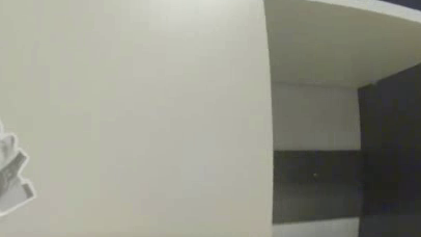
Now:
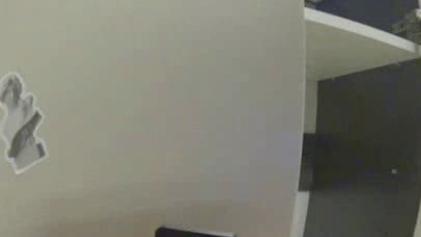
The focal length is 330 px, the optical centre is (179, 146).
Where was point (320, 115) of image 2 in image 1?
[365, 128]
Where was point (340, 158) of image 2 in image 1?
[393, 175]
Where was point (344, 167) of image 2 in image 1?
[399, 186]
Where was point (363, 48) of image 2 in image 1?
[406, 36]
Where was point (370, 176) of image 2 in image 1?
out of view
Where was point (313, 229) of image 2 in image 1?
out of view
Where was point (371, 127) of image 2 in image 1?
out of view
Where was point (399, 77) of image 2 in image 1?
out of view
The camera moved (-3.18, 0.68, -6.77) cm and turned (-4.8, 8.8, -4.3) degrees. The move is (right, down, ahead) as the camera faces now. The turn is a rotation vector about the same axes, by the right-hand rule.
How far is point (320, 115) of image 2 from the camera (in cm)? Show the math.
Match in image 1: (365, 128)
Lens distortion: too large to triangulate
Depth ~ 54.9 cm
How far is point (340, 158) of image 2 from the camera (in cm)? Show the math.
Match in image 1: (393, 175)
Lens distortion: too large to triangulate
Depth ~ 49.4 cm
